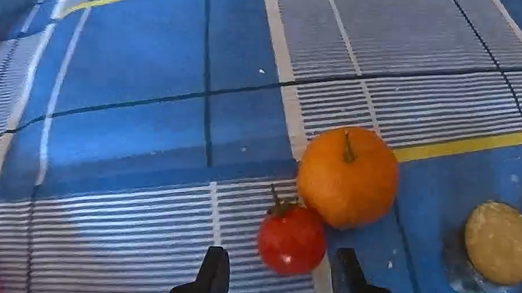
What gripper opening do I need for the small red tomato? (Unit: millimetres) Leave out the unit. 26
Say which is more distant from the camera: the blue checked cloth or the small red tomato. blue checked cloth
What's the distance from my viewpoint to the round orange? (Unit: millimetres) Leave out the unit. 120
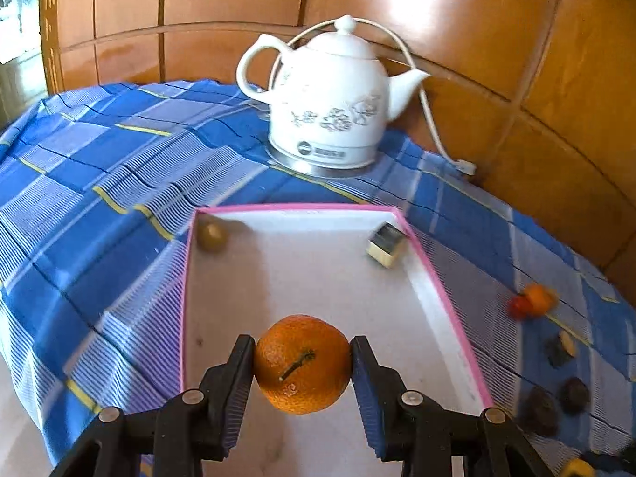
What gripper opening do I need for the small block? (Unit: millimetres) Leave out the unit. 27
Say which is more distant from the camera: the white kettle or the small brownish fruit. white kettle
What's the distance from my viewpoint to the small block? (Unit: millimetres) Leave out the unit. 231
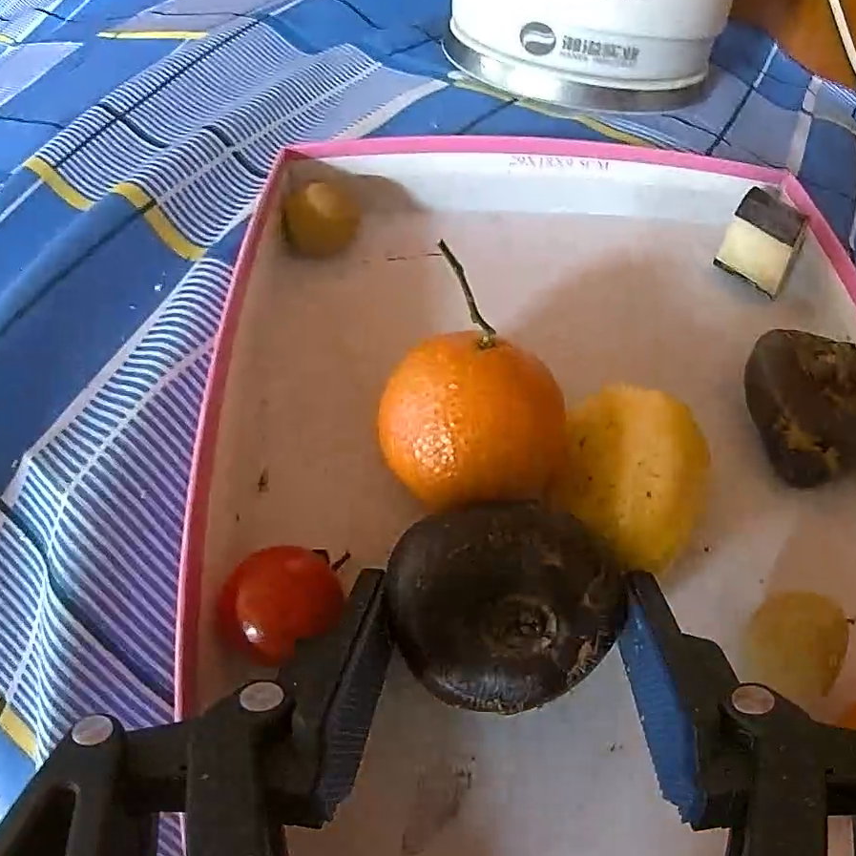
Say which is more distant from the camera: the small layered cube or the red tomato. small layered cube
What's the distance from my viewpoint to the pink-rimmed box? (Unit: millimetres) Leave out the unit. 174
